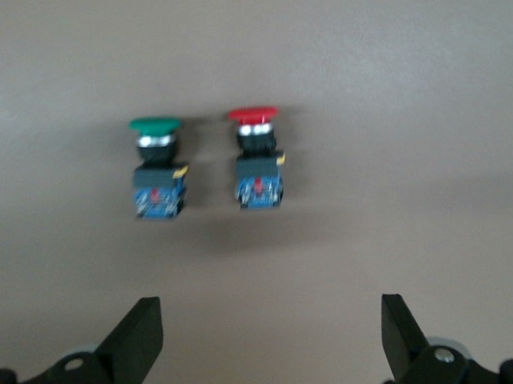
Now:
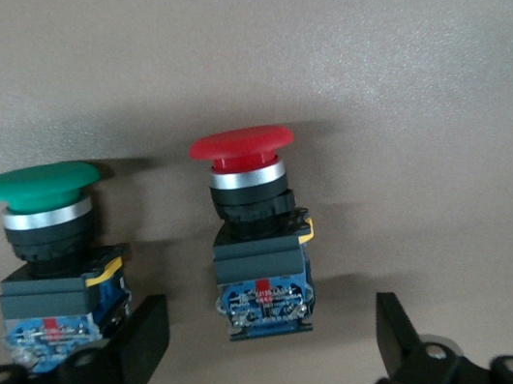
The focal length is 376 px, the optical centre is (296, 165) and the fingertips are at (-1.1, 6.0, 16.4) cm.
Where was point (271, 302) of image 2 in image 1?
[261, 190]
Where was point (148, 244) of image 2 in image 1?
[199, 163]
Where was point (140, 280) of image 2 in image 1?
[193, 182]
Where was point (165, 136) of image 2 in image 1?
[213, 108]
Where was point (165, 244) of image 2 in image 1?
[208, 163]
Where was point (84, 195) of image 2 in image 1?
[173, 133]
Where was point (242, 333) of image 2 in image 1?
[245, 204]
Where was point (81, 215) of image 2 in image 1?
[170, 142]
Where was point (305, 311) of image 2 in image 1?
[277, 196]
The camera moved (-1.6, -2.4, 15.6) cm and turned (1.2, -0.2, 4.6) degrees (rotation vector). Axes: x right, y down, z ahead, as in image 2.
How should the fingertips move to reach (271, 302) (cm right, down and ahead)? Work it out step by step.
In image 1: (261, 190)
Lens distortion: small
With the camera's turn undone = (261, 190) rotated by (-1.2, 0.2, -4.6) degrees = (265, 201)
Disparity in y = 201 − 302 = -101 px
Pixels from centre = 201 − 165 = 36 px
Depth = (focal length × move down − pixels from centre × move ahead) / disparity = (376 × (-2.4) − 36 × 15.6) / (-101) = (-902.4 − 561.6) / (-101) = -1464 / (-101) = 14.5 cm
Right of the camera = (x − centre x) × depth / focal length = (271 − 296) × 14.5 / 376 = -1.0 cm
Down from the camera = (y − centre y) × depth / focal length = (302 − 165) × 14.5 / 376 = 5.3 cm
Offset = (right, down, depth) − fingertips = (-1.0, 5.3, 14.5) − (-1.1, 6.0, 16.4) = (0.1, -0.7, -1.9) cm
Between the fingers? yes
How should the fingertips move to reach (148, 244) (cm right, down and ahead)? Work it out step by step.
In image 1: (199, 163)
Lens distortion: small
With the camera's turn undone = (199, 163) rotated by (-1.2, 0.2, -4.6) degrees = (201, 179)
Disparity in y = 179 − 244 = -65 px
Pixels from centre = 179 − 165 = 14 px
Depth = (focal length × move down − pixels from centre × move ahead) / disparity = (376 × (-2.4) − 14 × 15.6) / (-65) = (-902.4 − 218.4) / (-65) = -1120.8 / (-65) = 17.2 cm
Right of the camera = (x − centre x) × depth / focal length = (148 − 296) × 17.2 / 376 = -6.8 cm
Down from the camera = (y − centre y) × depth / focal length = (244 − 165) × 17.2 / 376 = 3.6 cm
Offset = (right, down, depth) − fingertips = (-6.8, 3.6, 17.2) − (-1.1, 6.0, 16.4) = (-5.7, -2.4, 0.8) cm
Between the fingers? no
